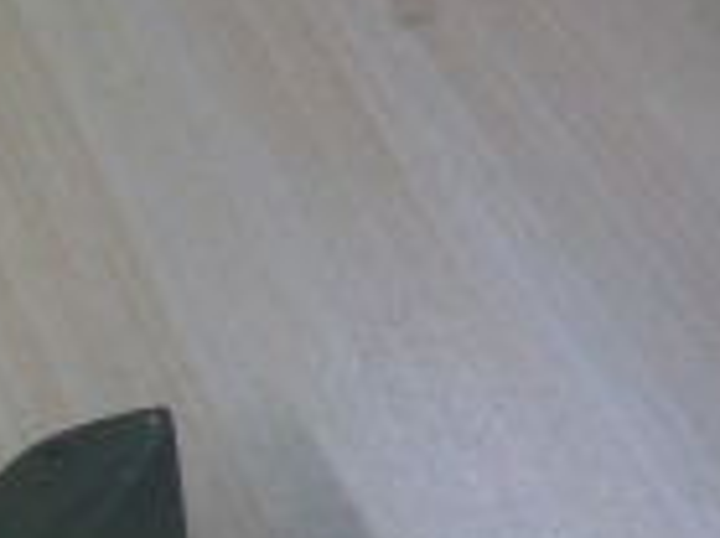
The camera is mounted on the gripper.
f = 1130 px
How far away does pixel x=665, y=188 sit from the point where this was shot? Answer in m. Leave out the unit. 0.124
Quick one: pixel x=644, y=390 nearer the lens than pixel x=344, y=178? yep
distance from camera to pixel x=681, y=333? Answer in m. Leave out the unit. 0.113
i need the depth for pixel x=12, y=18
Answer in m. Leave out the unit. 0.154
Taking depth into account, what's the distance between pixel x=665, y=188 and pixel x=12, y=18? Answer in m. Leave out the unit. 0.085
What's the range from the camera to pixel x=334, y=400? Answer in m. Leave out the unit. 0.115
